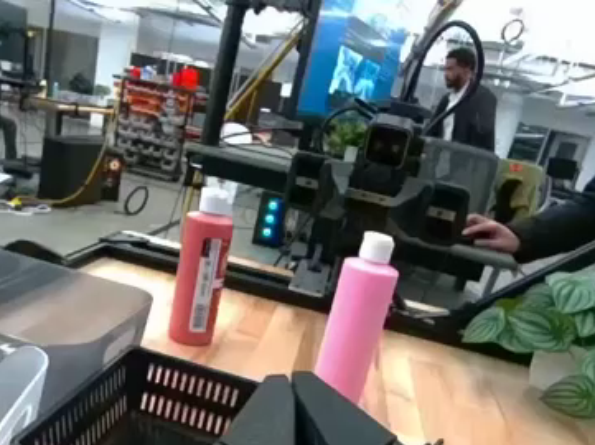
Q1. Which is farther from the tips of the gripper's fingers, the white cap seen at 376,246 or the black basket seen at 121,442?
A1. the white cap

Q2. To put the pink bottle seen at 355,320 where the black basket seen at 121,442 is, should it go right or left in the photo?
A2. left

Q3. can you tell me if the pink bottle is down or up from the white cap seen at 376,246 in the picture?
A3. down

